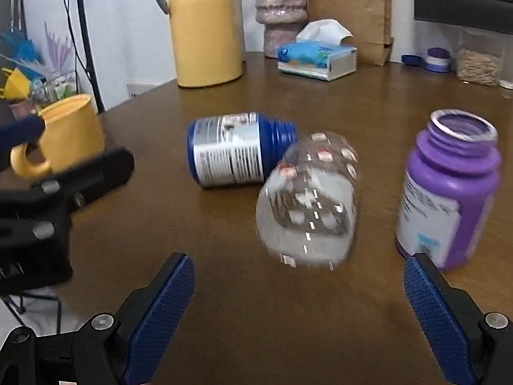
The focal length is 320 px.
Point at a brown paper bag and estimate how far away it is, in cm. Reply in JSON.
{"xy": [346, 7], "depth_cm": 67.6}
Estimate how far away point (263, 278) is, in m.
0.207
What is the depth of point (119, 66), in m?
1.292
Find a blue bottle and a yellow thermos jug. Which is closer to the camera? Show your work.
Blue bottle: at (236, 148), depth ≈ 26.5 cm
Yellow thermos jug: at (205, 23), depth ≈ 53.6 cm
Comparison: 26.5 < 53.6
Closer to the camera: blue bottle
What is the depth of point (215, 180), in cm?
27.8
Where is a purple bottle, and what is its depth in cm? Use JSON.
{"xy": [451, 190], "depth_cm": 16.7}
